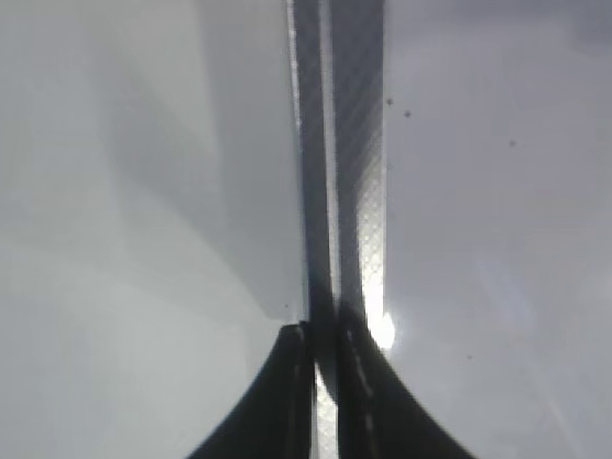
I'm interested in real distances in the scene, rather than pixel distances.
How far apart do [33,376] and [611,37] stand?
157 mm

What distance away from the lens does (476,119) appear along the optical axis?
0.112m

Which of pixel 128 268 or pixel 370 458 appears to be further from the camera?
pixel 128 268

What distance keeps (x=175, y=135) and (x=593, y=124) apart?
87 millimetres

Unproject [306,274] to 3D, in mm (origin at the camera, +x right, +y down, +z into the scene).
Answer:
(0, 11, 128)

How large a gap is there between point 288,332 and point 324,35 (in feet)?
0.200

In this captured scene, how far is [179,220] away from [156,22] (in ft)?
0.139

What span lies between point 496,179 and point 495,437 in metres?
0.079

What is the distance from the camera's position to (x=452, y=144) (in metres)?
0.115

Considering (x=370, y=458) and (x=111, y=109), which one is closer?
(x=370, y=458)

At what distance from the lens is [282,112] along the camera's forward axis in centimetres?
11.4

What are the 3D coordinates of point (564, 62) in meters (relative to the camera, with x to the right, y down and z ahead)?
(0.050, -0.033, 0.105)

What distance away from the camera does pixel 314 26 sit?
10.6 cm

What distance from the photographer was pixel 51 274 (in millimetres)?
131

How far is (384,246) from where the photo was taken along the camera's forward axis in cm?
12.7

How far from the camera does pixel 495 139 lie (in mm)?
114

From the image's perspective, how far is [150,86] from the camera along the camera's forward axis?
0.110m

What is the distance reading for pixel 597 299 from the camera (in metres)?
0.132

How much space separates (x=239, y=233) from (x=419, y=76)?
0.175 feet

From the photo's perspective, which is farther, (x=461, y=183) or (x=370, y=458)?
(x=461, y=183)

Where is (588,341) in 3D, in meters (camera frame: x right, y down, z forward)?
(0.072, 0.029, 0.138)
